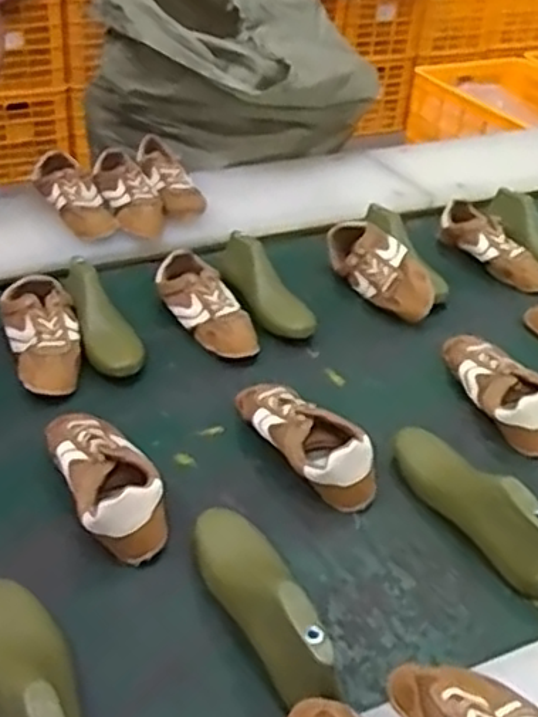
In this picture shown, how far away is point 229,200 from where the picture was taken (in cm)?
148.9

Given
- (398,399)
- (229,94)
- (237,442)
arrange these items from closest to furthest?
(237,442)
(398,399)
(229,94)

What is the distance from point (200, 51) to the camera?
1.525 m

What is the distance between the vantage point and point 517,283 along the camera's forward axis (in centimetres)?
137.8

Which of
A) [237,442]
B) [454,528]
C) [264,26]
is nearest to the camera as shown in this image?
[454,528]

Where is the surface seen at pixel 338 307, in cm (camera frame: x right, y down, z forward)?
(11.0, -8.2, 131.9)

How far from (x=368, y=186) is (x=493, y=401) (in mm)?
660

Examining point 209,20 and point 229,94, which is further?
point 209,20

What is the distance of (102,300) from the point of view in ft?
3.774

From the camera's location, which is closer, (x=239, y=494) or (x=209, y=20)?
(x=239, y=494)

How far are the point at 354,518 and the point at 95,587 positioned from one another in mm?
293

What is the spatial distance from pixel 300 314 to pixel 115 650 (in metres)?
0.557

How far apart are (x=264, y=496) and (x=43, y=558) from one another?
26.0cm

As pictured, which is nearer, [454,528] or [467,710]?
[467,710]

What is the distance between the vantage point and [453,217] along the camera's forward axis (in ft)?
4.861

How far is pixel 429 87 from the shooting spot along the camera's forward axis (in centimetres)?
233.0

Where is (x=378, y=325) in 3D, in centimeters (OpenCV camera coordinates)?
(16.9, -5.2, 129.3)

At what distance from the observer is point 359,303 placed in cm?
134.0

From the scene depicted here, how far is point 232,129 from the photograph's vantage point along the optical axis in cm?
159.2

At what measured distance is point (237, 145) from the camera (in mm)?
1632

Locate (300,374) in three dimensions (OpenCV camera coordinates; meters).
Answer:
(0.044, 0.021, 1.178)

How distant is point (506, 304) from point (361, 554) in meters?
0.605

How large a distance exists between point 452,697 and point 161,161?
106.0cm
